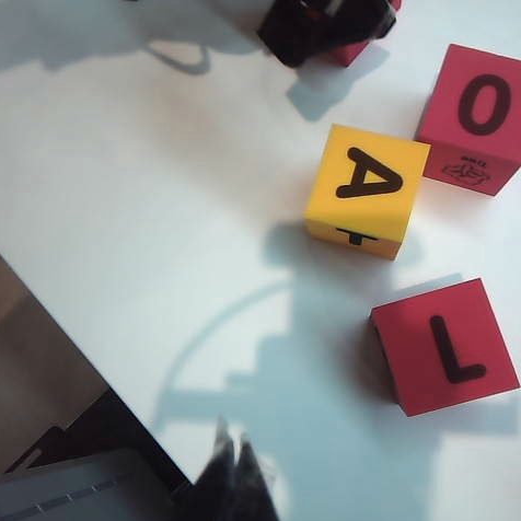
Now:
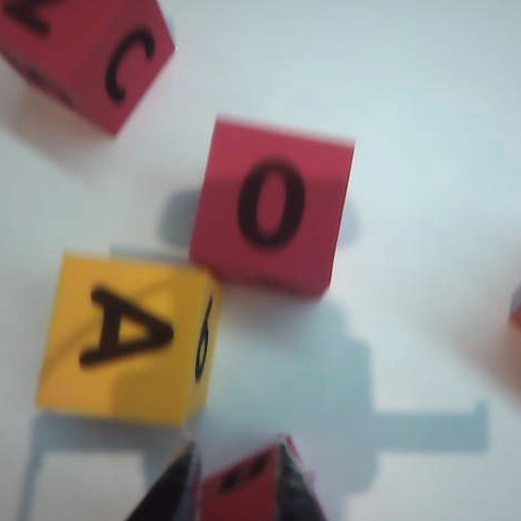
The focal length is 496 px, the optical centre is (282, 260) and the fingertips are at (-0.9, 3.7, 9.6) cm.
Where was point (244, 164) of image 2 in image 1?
[468, 75]
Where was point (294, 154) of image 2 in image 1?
[507, 72]
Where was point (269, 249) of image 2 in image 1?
[479, 134]
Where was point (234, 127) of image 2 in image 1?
[463, 50]
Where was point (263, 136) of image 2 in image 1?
[485, 57]
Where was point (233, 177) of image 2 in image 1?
[458, 84]
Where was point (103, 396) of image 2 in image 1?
[349, 215]
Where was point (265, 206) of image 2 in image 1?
[479, 106]
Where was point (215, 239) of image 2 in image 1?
[438, 124]
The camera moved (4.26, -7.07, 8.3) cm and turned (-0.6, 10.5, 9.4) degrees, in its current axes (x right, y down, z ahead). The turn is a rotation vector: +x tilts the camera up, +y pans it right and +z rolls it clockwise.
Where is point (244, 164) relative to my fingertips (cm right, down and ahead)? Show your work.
Match in image 1: (468, 75)
Lens distortion: small
Without the rotation = (468, 75) rotated by (0.6, -10.5, -9.4) degrees = (340, 58)
Parallax in y = 58 - 164 = -106 px
Pixels from centre = 58 - 260 = -202 px
Depth = (focal length · move down - pixels from centre · move ahead) / parallax = (496 · (-7.07) - (-202) · 8.3) / (-106) = (-3506.72 - (-1676.6)) / (-106) = -1830.12 / (-106) = 17.3 cm
Right of the camera = (x - centre x) · depth / focal length = (244 - 282) · 17.3 / 496 = -1.3 cm
Down from the camera = (y - centre y) · depth / focal length = (164 - 260) · 17.3 / 496 = -3.3 cm
From the fingertips = (right, down, depth) - fingertips = (-1.3, -3.3, 17.3) - (-0.9, 3.7, 9.6) = (-0.4, -7.0, 7.7) cm
Between the fingers? no
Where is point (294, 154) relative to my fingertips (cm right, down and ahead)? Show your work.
Match in image 1: (507, 72)
Lens distortion: small
Without the rotation = (507, 72) rotated by (0.6, -10.5, -9.4) degrees = (374, 52)
Parallax in y = 52 - 154 = -102 px
Pixels from centre = 52 - 260 = -208 px
Depth = (focal length · move down - pixels from centre · move ahead) / parallax = (496 · (-7.07) - (-208) · 8.3) / (-102) = (-3506.72 - (-1726.4)) / (-102) = -1780.32 / (-102) = 17.5 cm
Right of the camera = (x - centre x) · depth / focal length = (294 - 282) · 17.5 / 496 = 0.4 cm
Down from the camera = (y - centre y) · depth / focal length = (154 - 260) · 17.5 / 496 = -3.7 cm
From the fingertips = (right, down, depth) - fingertips = (0.4, -3.7, 17.5) - (-0.9, 3.7, 9.6) = (1.3, -7.4, 7.9) cm
Between the fingers? no
